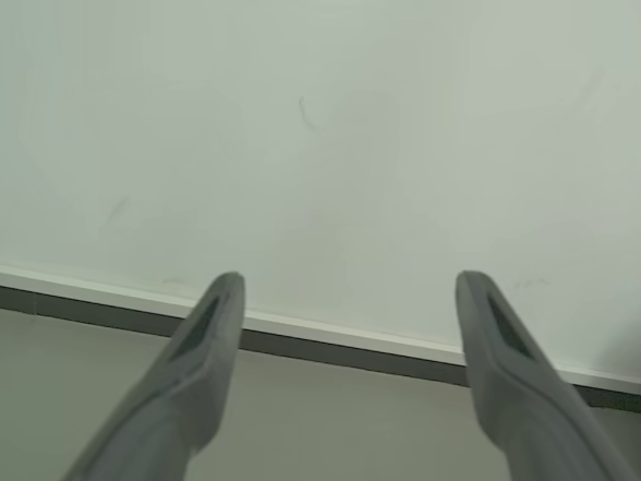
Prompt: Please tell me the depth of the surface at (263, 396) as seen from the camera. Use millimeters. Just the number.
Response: 730

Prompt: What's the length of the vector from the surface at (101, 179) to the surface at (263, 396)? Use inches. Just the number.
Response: 14.1

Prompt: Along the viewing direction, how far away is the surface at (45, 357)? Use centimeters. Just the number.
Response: 70.0

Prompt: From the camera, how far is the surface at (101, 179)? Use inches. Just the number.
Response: 26.5

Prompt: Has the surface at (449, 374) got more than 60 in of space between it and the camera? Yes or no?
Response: No

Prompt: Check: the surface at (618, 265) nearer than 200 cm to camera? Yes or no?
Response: Yes

